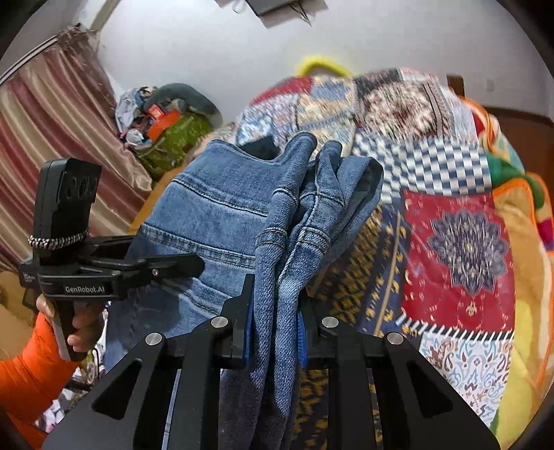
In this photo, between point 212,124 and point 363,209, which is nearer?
point 363,209

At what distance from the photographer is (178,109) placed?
1.372 metres

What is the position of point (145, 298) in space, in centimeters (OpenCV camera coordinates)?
(-11.2, 6.2, 15.9)

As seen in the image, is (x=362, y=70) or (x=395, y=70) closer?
(x=395, y=70)

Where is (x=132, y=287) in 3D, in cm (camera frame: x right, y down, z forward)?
(-9.5, 4.0, 12.0)

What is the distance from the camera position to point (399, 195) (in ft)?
0.849

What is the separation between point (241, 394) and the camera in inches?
3.03

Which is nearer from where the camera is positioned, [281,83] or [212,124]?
[281,83]

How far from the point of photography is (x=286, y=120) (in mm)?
552

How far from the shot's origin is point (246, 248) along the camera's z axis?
15.5 centimetres

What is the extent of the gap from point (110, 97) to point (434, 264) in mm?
2484

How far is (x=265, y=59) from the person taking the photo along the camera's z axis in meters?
1.113

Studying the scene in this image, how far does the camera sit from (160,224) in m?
0.171

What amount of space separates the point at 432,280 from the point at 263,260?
196mm

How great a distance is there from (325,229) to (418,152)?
0.307m

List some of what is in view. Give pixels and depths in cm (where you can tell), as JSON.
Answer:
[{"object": "waistband", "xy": [215, 215], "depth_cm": 17.7}, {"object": "legs", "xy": [312, 208], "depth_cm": 11.9}, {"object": "striped curtain", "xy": [52, 138]}]

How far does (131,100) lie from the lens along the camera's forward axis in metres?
1.397

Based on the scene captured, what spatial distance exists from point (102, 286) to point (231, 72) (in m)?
1.655
